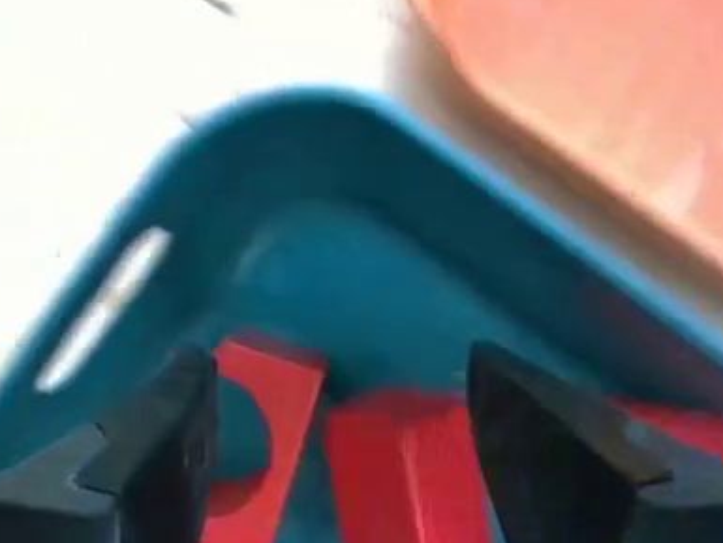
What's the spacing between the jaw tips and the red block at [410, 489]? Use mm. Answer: 51 mm
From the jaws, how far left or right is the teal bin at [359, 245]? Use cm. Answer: 1.3 cm to the right
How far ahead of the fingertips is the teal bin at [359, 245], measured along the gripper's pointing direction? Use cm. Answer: 8.6 cm
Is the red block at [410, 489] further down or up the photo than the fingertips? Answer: down
